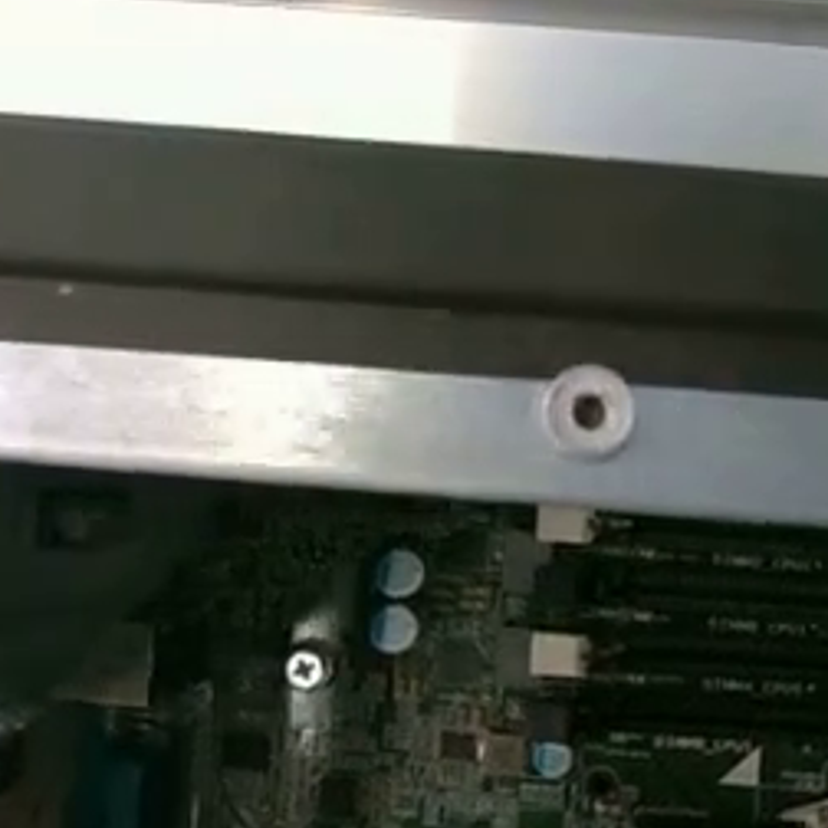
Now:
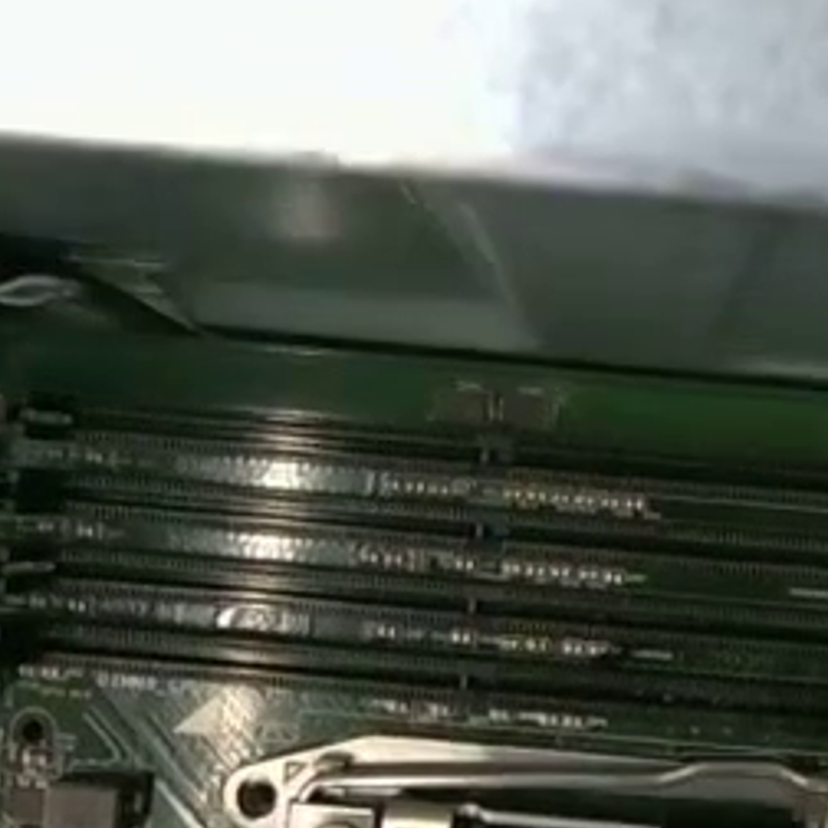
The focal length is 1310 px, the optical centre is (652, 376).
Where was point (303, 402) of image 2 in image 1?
hidden
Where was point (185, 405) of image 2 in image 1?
hidden
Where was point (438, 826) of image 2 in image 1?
out of view
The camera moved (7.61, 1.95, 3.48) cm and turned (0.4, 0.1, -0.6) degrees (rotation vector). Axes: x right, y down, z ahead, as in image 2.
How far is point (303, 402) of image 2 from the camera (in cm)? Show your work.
Match in image 1: hidden, so can't triangulate
Depth: about 18.2 cm
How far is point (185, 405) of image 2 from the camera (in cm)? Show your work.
Match in image 1: hidden, so can't triangulate
Depth: about 18.1 cm
